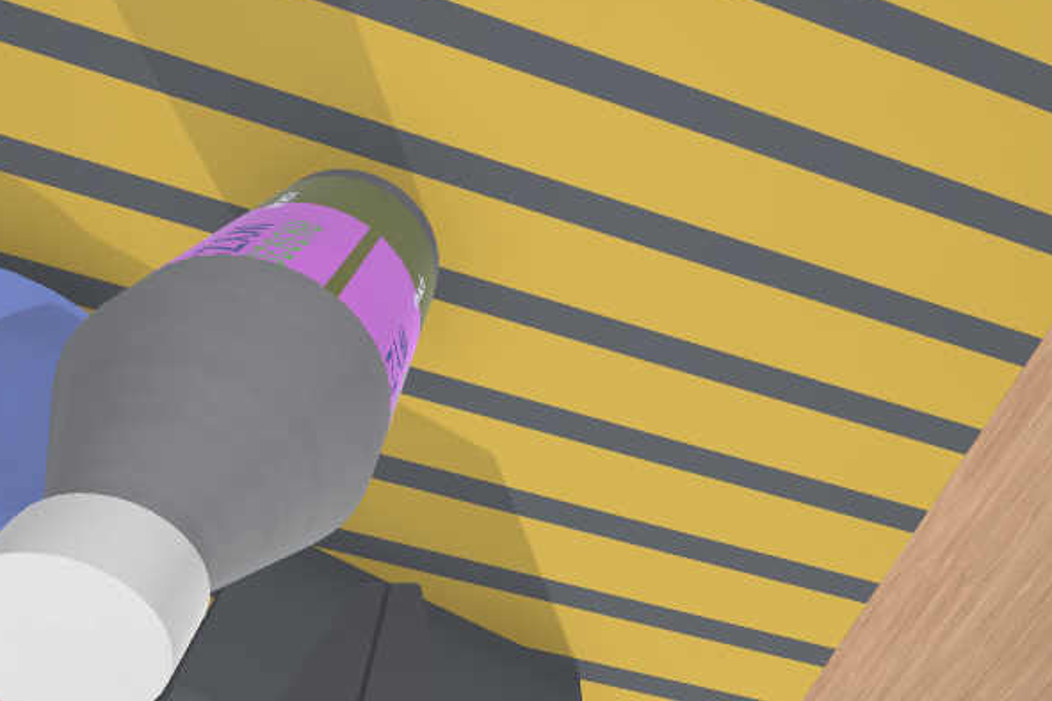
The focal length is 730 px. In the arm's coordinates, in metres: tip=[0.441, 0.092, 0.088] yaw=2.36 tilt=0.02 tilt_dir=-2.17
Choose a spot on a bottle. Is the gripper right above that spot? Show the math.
Bottle: pixel (200, 442)
Going straight down, the gripper lands at: (463, 279)
Offset right in the picture ~ -0.030 m
Offset up in the picture ~ 0.022 m (as if seen from straight overhead; perspective puts the point's pixel below the landing spot)
Picture right, in the arm's axes = (cos(yaw), sin(yaw)) = (cos(2.36), sin(2.36)) = (-0.710, 0.704)
Picture up, in the arm's axes = (-sin(yaw), cos(yaw)) = (-0.704, -0.710)
Move = offset right * picture right + offset up * picture up = -0.030 * (-0.710, 0.704) + 0.022 * (-0.704, -0.710) = (0.006, -0.037) m
Target = tip + move = (0.441, 0.092) + (0.006, -0.037) = (0.447, 0.055) m
Length of the move = sqrt(0.006**2 + (-0.037)**2) = 0.037 m
Lined up (within 0.02 m)? 0.037 >= 0.02, so no
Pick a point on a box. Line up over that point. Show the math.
Box: pixel (266, 644)
Going straight down, the gripper lands at: (463, 279)
Offset right in the picture ~ -0.073 m
Offset up in the picture ~ -0.120 m
Picture right, in the arm's axes = (cos(yaw), sin(yaw)) = (cos(2.36), sin(2.36)) = (-0.710, 0.704)
Picture up, in the arm's axes = (-sin(yaw), cos(yaw)) = (-0.704, -0.710)
Move = offset right * picture right + offset up * picture up = -0.073 * (-0.710, 0.704) + (-0.120) * (-0.704, -0.710) = (0.136, 0.034) m
Target = tip + move = (0.441, 0.092) + (0.136, 0.034) = (0.577, 0.126) m
Length of the move = sqrt(0.136**2 + 0.034**2) = 0.140 m
Lined up before the move (within 0.02 m)? 0.140 >= 0.02, so no
